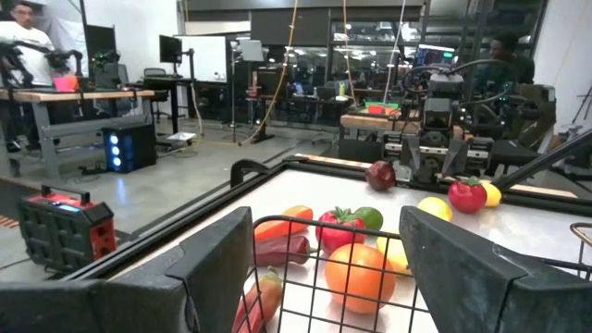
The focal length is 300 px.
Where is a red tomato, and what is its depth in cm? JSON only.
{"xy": [467, 193], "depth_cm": 58.3}
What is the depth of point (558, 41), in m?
3.84
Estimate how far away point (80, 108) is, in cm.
291.6
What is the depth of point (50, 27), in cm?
329.7
